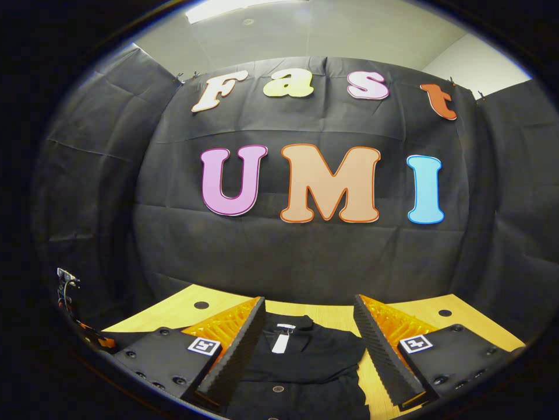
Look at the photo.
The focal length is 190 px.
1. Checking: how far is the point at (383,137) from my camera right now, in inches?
About 23 in.
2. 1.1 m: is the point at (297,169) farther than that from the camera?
No.
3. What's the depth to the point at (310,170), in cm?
About 64 cm.
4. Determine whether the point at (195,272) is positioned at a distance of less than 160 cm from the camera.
Yes.
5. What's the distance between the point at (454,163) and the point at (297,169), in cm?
About 66 cm.
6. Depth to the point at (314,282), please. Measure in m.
About 0.64 m.
